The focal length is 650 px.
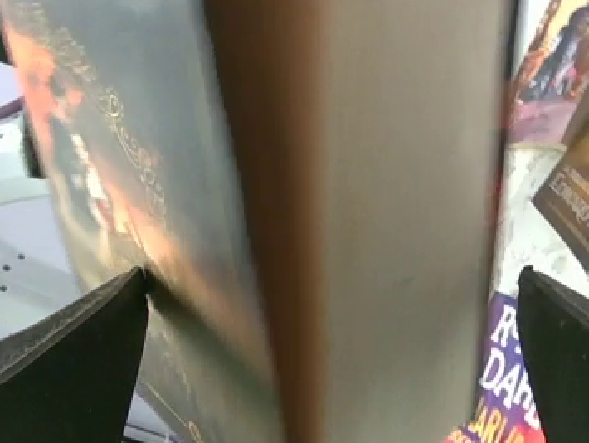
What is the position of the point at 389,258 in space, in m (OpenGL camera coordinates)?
(0.018, -0.007, -0.119)

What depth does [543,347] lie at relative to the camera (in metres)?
0.13

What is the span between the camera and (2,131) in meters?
0.42

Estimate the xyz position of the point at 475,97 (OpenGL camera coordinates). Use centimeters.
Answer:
(3.3, 2.2, -11.4)

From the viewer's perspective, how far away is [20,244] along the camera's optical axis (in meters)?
0.86

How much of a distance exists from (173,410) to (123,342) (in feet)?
0.15

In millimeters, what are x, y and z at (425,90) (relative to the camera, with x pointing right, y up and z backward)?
(23, 23, -109)

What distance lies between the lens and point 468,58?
110 mm

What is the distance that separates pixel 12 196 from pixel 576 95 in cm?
37.9

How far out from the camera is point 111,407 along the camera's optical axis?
0.13m

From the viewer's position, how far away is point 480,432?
1.215 ft

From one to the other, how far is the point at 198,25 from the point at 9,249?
50.9cm

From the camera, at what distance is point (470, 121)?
0.381 feet

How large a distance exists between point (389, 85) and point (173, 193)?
4.8 cm

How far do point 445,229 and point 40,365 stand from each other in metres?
0.07

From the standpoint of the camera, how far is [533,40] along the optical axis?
522 mm

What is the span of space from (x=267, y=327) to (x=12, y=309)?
0.48m

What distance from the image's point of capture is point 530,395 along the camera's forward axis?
1.118ft
